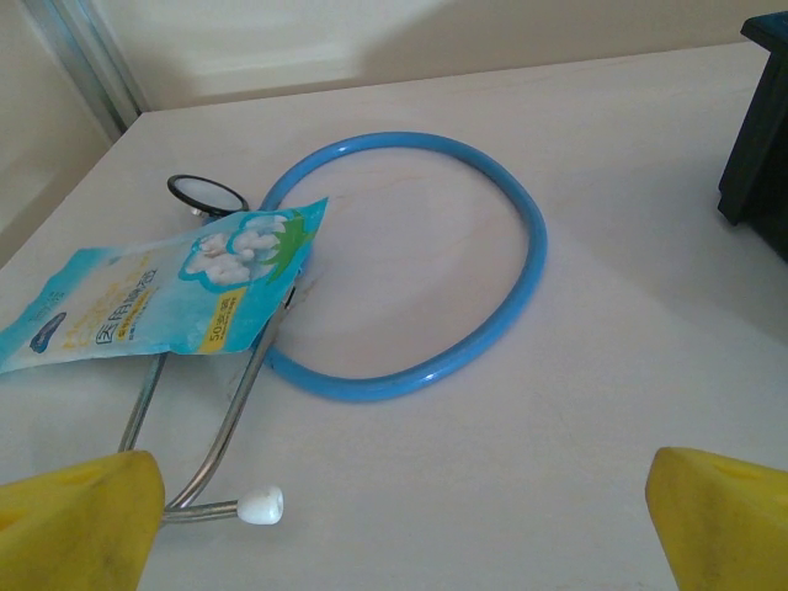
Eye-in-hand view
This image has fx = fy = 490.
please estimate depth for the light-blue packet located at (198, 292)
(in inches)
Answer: Somewhere near 7.8 in.
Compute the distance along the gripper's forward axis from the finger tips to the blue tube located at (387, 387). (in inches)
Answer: 3.3 in in the pointing direction.
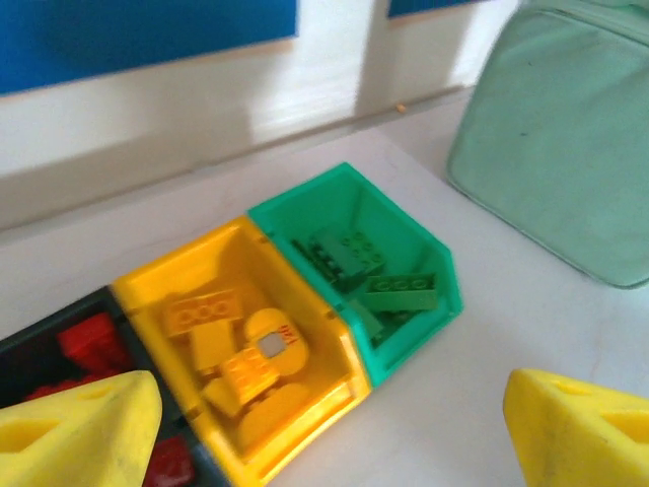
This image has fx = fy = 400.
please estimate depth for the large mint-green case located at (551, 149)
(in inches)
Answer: Somewhere near 15.3 in.
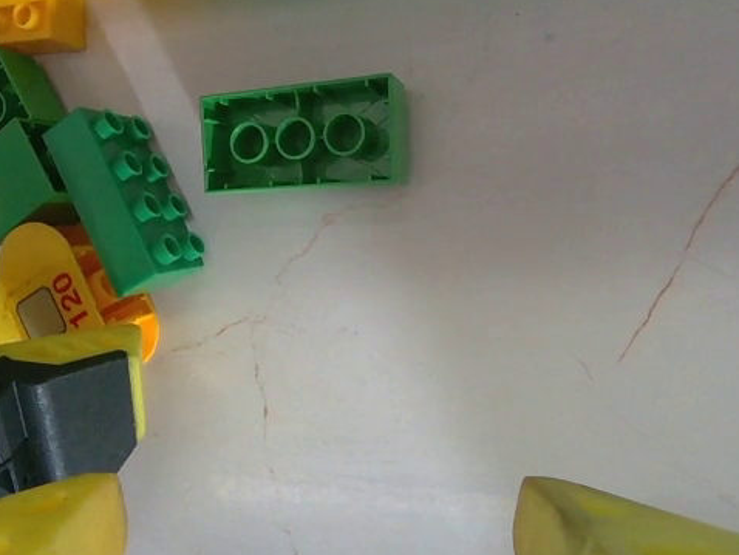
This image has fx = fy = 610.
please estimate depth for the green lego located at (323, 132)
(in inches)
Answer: Somewhere near 7.2 in.
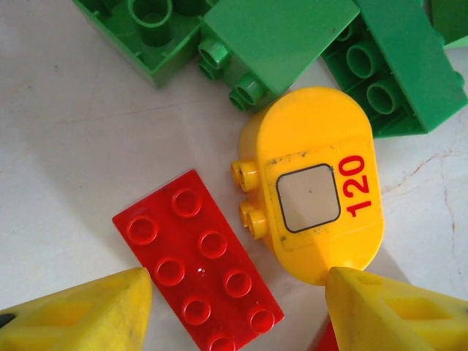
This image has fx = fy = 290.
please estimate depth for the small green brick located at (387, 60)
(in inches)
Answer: Somewhere near 3.6 in.
